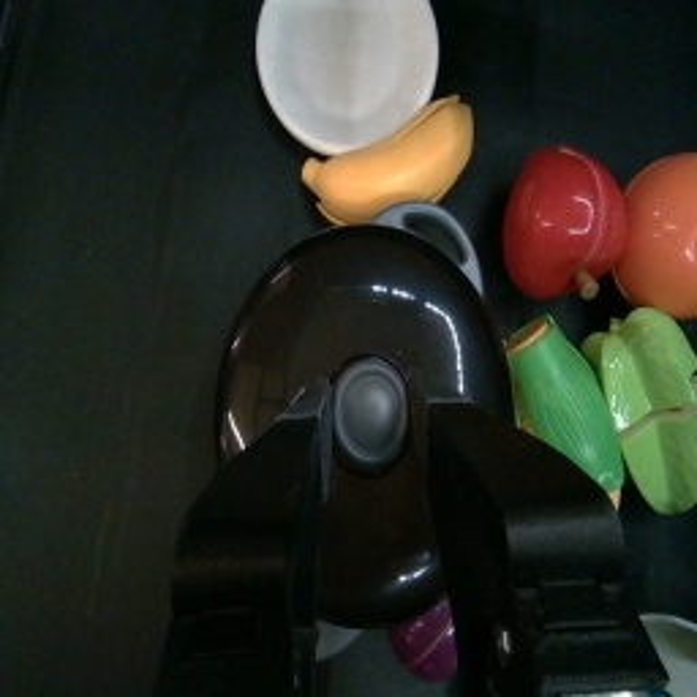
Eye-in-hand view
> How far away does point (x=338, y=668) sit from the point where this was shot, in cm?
19
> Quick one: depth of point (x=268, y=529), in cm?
7
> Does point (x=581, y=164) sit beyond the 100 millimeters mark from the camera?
Yes.
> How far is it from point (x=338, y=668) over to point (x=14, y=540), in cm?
15
